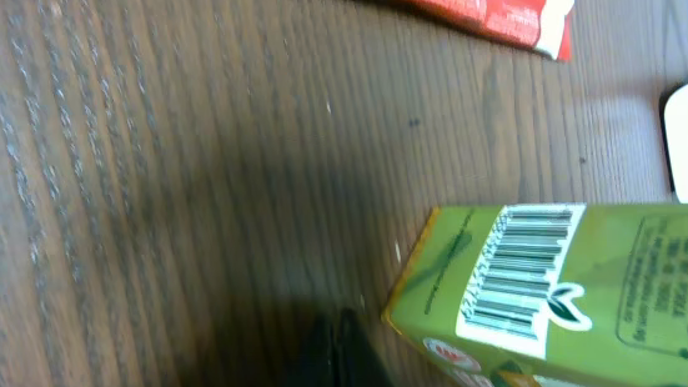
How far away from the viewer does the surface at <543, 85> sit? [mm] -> 173mm
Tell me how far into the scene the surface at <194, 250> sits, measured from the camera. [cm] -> 8cm
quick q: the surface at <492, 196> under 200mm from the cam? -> Yep
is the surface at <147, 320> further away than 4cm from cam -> Yep
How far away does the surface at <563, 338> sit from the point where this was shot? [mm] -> 75mm
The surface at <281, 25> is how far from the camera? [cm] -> 9cm
